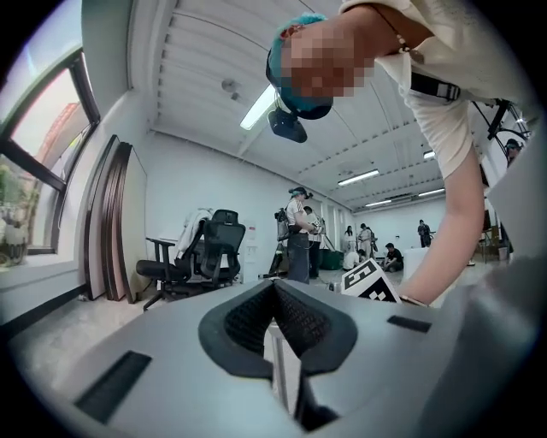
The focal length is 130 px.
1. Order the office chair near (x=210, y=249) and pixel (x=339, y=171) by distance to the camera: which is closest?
office chair near (x=210, y=249)
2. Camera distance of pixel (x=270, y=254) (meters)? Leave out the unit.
3.233
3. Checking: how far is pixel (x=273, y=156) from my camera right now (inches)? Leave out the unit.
130.3
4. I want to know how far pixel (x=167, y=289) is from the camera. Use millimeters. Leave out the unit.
1145
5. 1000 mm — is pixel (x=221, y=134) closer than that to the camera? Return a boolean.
False
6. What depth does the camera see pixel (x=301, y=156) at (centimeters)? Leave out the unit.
330.1
